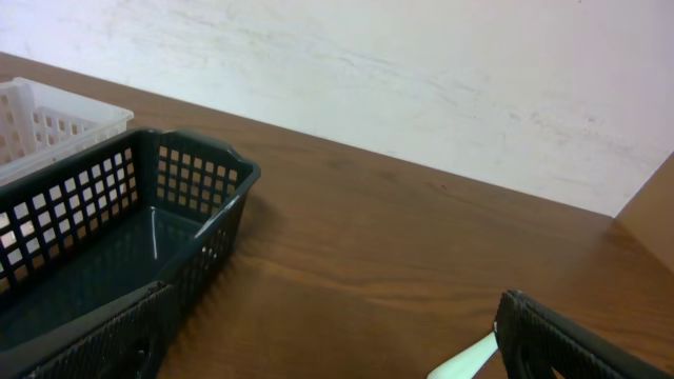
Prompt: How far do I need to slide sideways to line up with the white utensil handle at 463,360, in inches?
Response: Something like 4.4 inches right.

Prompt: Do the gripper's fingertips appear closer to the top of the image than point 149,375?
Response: Yes.

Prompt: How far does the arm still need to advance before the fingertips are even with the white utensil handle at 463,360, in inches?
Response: About 5.3 inches, forward only.

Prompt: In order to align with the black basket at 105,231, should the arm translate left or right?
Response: The black basket at 105,231? left.

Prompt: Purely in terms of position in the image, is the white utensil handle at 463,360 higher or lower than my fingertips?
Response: The white utensil handle at 463,360 is lower in the image.

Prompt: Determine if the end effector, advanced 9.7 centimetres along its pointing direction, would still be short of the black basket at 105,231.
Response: yes

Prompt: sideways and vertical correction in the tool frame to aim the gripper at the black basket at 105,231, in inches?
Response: Go 8.1 inches left and 3.6 inches down.

